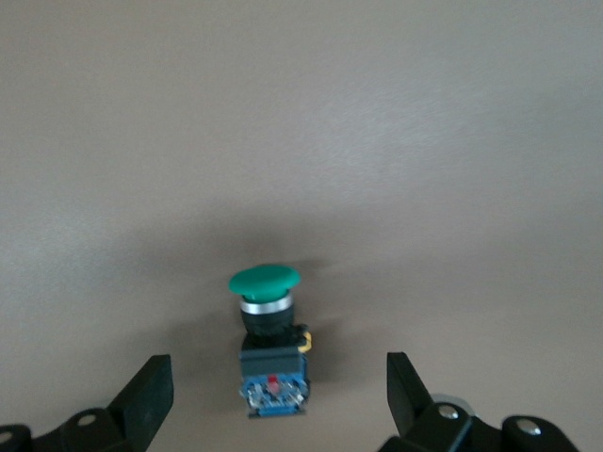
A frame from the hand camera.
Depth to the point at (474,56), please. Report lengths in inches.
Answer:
The point at (474,56) appears at a camera distance of 8.0 inches.
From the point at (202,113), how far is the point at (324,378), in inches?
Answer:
The Euclidean distance from the point at (202,113) to the point at (324,378) measures 6.8 inches.
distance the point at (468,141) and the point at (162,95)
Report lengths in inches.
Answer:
The segment joining the point at (468,141) and the point at (162,95) has a length of 7.0 inches.
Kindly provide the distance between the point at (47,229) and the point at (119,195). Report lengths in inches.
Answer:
The distance separating the point at (47,229) and the point at (119,195) is roughly 1.9 inches.
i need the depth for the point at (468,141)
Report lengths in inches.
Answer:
The depth at the point at (468,141) is 8.2 inches.
